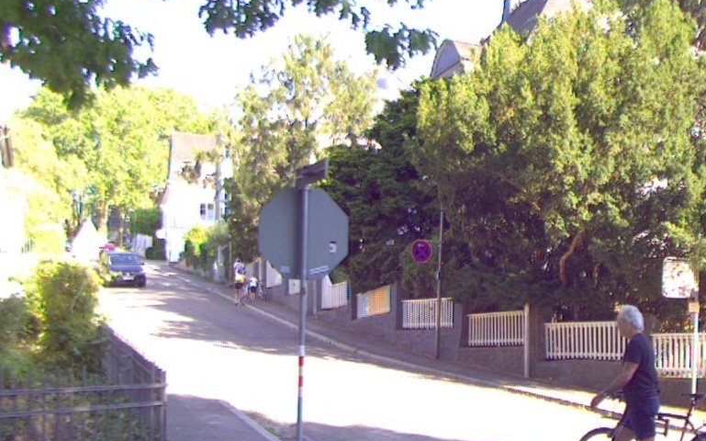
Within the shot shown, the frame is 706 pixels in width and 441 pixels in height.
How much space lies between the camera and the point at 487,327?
22.7 meters

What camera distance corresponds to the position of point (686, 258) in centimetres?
1603

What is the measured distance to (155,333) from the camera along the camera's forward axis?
2519cm

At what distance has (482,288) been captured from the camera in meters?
21.8

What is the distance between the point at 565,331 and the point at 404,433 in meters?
9.04

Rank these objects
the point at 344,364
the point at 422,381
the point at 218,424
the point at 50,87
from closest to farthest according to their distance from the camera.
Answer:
the point at 50,87
the point at 218,424
the point at 422,381
the point at 344,364

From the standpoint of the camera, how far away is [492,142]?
1928 centimetres

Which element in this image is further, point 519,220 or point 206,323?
point 206,323

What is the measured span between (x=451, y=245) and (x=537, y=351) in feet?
15.2

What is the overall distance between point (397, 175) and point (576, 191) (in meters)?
8.81

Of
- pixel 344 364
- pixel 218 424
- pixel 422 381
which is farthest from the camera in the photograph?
pixel 344 364

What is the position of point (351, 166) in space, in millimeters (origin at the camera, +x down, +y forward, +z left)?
(-1543, 28165, -3)

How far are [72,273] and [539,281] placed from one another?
10.1 meters

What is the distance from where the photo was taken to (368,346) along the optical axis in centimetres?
2434

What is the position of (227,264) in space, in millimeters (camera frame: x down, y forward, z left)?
(2301, 49460, 6602)

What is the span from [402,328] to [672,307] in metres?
9.79

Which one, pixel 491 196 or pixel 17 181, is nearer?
pixel 491 196

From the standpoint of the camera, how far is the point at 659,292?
1891cm

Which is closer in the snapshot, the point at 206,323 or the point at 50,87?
the point at 50,87

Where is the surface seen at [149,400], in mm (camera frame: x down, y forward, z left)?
(1652, 8760, 1921)

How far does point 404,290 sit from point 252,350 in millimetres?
6307

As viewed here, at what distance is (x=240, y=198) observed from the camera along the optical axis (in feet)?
148

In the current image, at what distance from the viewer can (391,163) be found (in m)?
27.2
